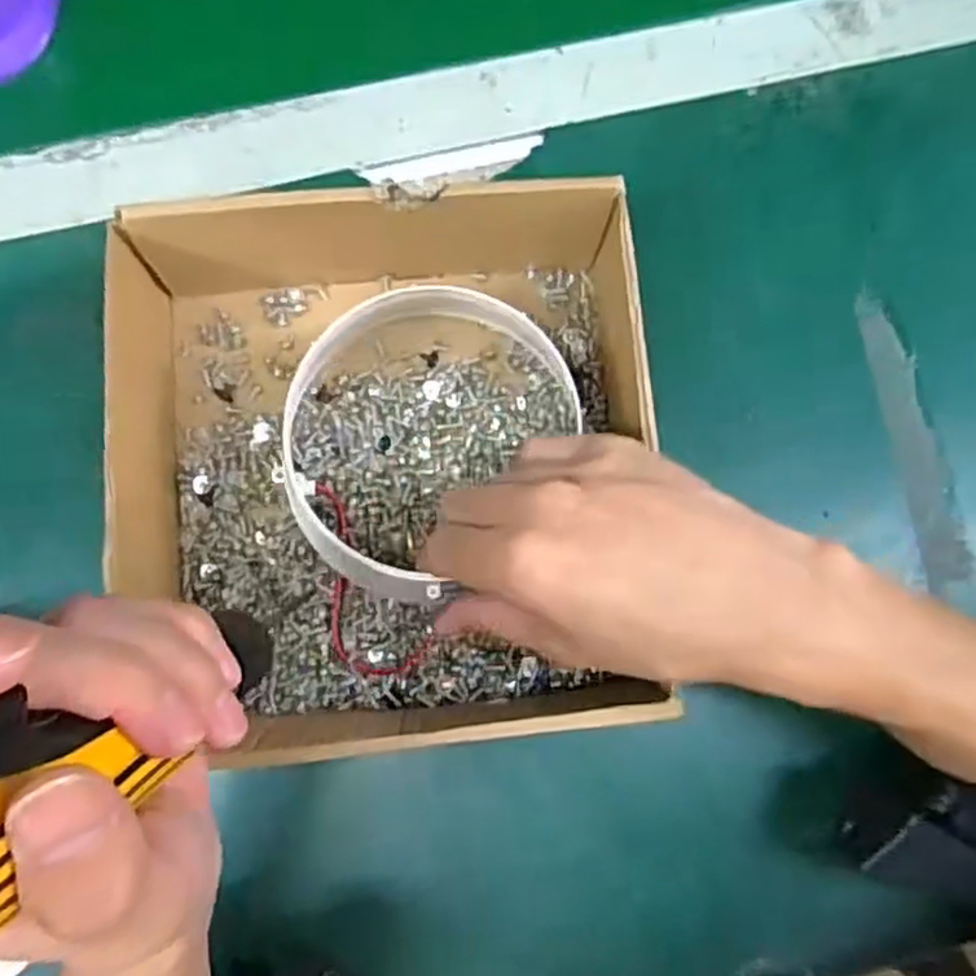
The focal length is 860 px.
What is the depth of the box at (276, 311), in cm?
34.7
